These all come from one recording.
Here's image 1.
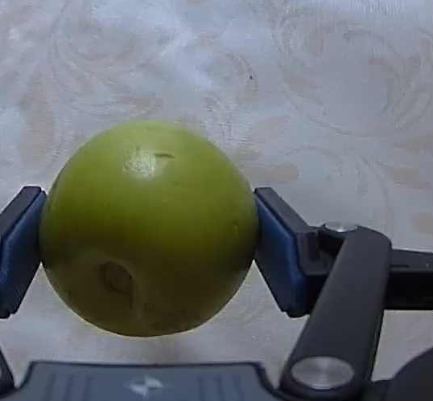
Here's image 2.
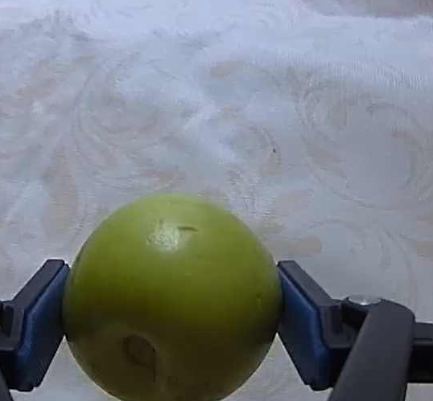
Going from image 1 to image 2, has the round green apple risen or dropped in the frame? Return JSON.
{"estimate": "dropped"}
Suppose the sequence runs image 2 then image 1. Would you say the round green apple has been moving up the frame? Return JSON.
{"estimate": "yes"}
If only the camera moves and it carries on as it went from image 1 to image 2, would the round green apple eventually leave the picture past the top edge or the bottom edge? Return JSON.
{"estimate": "the bottom edge"}
